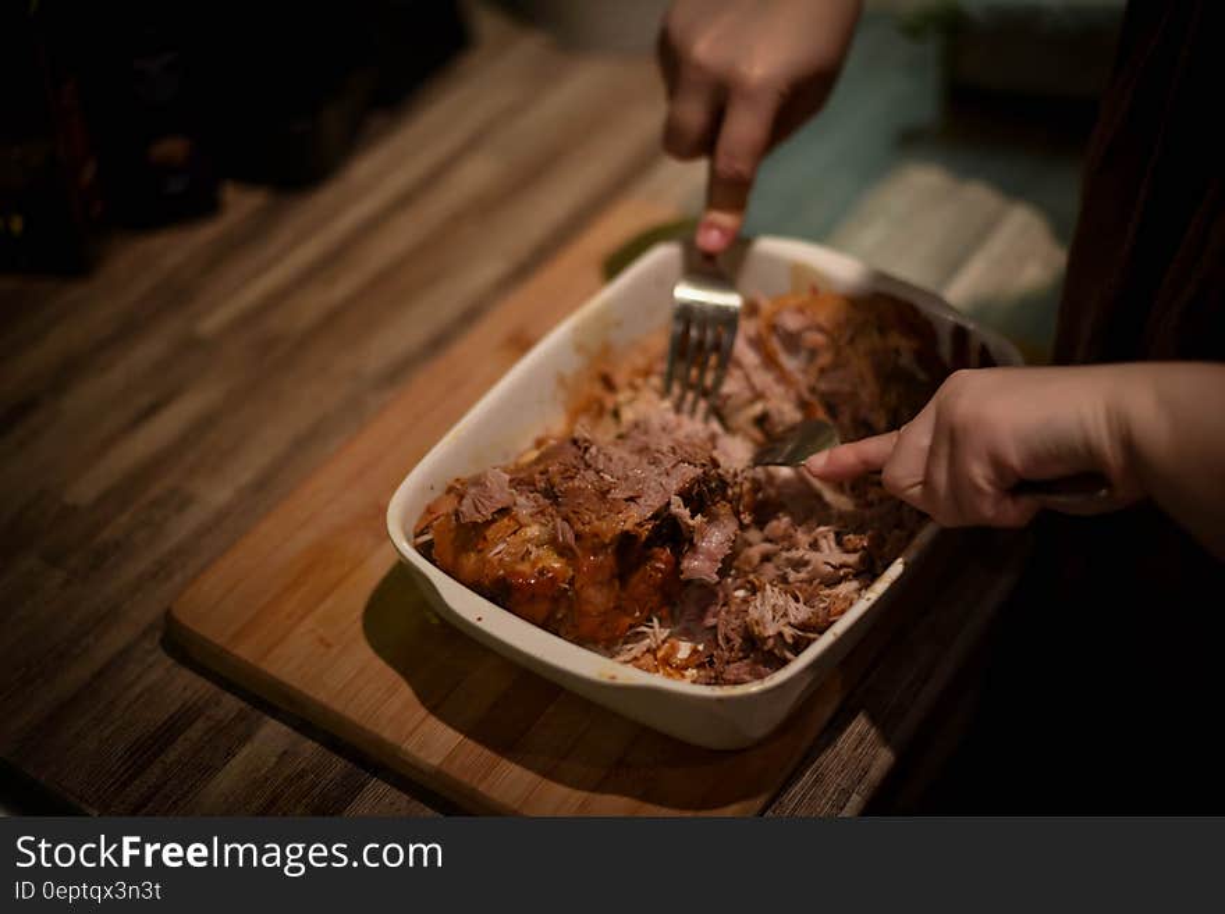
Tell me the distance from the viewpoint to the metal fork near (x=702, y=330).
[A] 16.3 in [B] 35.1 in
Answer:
B
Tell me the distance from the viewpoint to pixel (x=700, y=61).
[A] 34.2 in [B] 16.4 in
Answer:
A
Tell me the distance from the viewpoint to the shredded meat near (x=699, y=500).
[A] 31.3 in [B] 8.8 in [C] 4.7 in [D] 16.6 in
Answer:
A
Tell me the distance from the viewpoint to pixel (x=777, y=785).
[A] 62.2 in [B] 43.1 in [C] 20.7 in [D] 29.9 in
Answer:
D
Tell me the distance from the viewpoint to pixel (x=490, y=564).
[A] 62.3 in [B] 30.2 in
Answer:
B
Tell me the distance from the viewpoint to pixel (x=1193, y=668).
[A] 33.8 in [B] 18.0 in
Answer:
A
